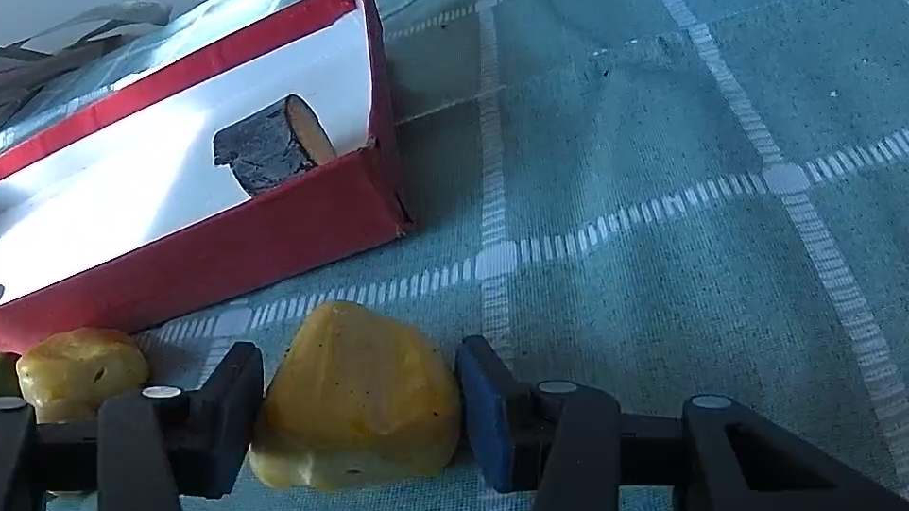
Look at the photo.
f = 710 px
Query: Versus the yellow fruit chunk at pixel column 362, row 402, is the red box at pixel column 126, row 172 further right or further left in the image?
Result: left
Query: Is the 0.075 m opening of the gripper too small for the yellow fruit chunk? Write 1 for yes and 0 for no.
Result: 0
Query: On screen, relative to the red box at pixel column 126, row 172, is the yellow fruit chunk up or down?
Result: down
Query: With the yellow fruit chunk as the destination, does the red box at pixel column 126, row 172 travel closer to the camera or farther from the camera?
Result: closer
